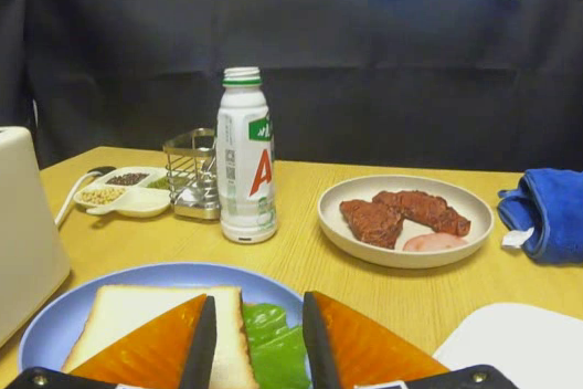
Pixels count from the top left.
Q: How much is the width of the bottle? In inches, please. Number only.
A: 2.3
Q: Which lies at a shorter distance from the camera: the leafy greens or the bottle?
A: leafy greens
Q: I want to know how far the blue plate is from the camera. In inches, please. Number only.
A: 8.7
